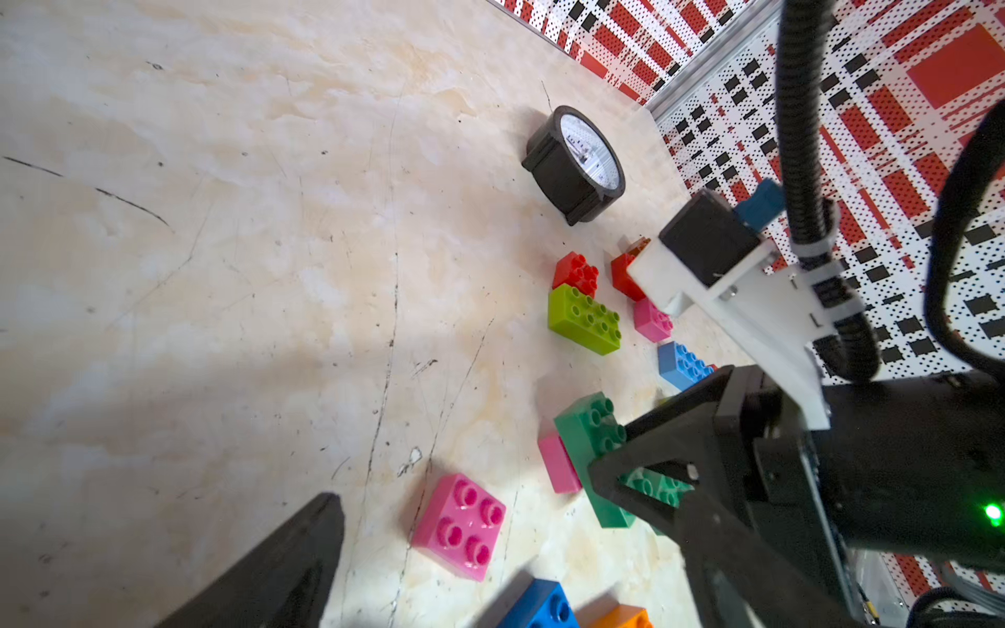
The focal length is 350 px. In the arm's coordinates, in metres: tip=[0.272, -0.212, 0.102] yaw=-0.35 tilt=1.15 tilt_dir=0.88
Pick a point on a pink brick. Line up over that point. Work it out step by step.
Pink brick: pixel (455, 537)
Going straight down, the gripper lands at: (384, 527)
Offset right in the picture ≈ 0.026 m
Offset up in the picture ≈ -0.003 m
Picture right, in the arm's axes = (cos(yaw), sin(yaw)) = (cos(-0.35), sin(-0.35)) = (0.939, -0.343)
Picture up, in the arm's axes = (-sin(yaw), cos(yaw)) = (0.343, 0.939)
Move = offset right × picture right + offset up × picture up = 0.026 × (0.939, -0.343) + (-0.003) × (0.343, 0.939) = (0.023, -0.012) m
New position = tip + move = (0.272, -0.212) + (0.023, -0.012) = (0.295, -0.224) m
Distance to move = √(0.023² + (-0.012)²) = 0.026 m
Lined up to begin with (within 0.02 m)? 0.026 ≥ 0.02, so no
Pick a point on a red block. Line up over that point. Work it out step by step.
Red block: pixel (573, 273)
Going straight down, the gripper lands at: (384, 527)
Offset right in the picture ≈ 0.116 m
Offset up in the picture ≈ 0.171 m
Picture right, in the arm's axes = (cos(yaw), sin(yaw)) = (cos(-0.35), sin(-0.35)) = (0.939, -0.343)
Picture up, in the arm's axes = (-sin(yaw), cos(yaw)) = (0.343, 0.939)
Move = offset right × picture right + offset up × picture up = 0.116 × (0.939, -0.343) + 0.171 × (0.343, 0.939) = (0.168, 0.121) m
New position = tip + move = (0.272, -0.212) + (0.168, 0.121) = (0.440, -0.091) m
Distance to move = √(0.168² + 0.121²) = 0.207 m
Lined up to begin with (within 0.02 m)? 0.207 ≥ 0.02, so no
